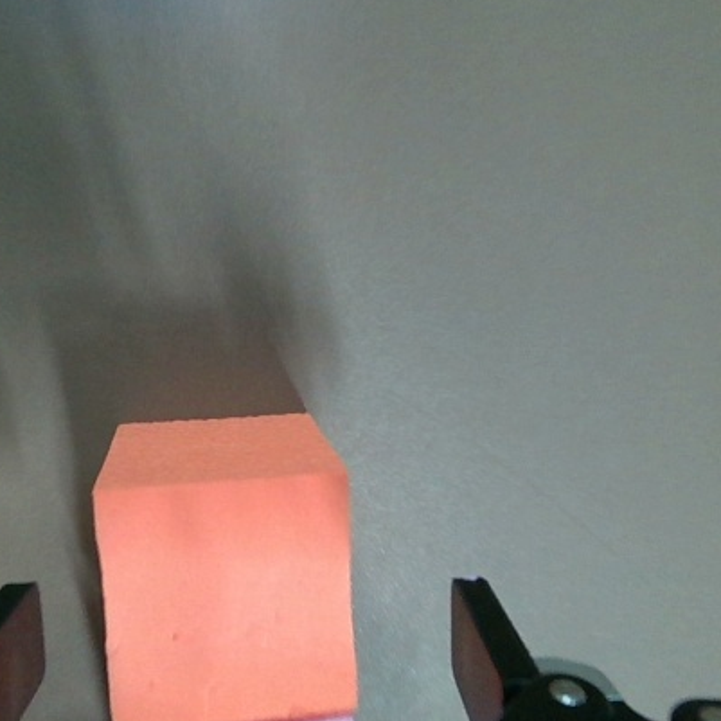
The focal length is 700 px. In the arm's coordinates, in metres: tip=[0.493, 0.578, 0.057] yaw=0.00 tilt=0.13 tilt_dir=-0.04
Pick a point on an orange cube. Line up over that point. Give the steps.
Orange cube: at (223, 513)
Spot straight below the gripper: (247, 588)
Error right in the picture: about -0.005 m
Error up in the picture: about 0.023 m
Picture right, in the arm's axes = (cos(yaw), sin(yaw)) = (cos(0.00), sin(0.00)) = (1.000, 0.000)
Picture up, in the arm's axes = (-sin(yaw), cos(yaw)) = (0.000, 1.000)
Move = error right * picture right + error up * picture up = -0.005 * (1.000, 0.000) + 0.023 * (0.000, 1.000) = (-0.005, 0.023) m
Goal = tip + move = (0.493, 0.578) + (-0.005, 0.023) = (0.488, 0.601) m
Distance to move = sqrt((-0.005)^2 + 0.023^2) = 0.024 m
Lined up before moving (within 0.02 m)? 0.024 >= 0.02, so no
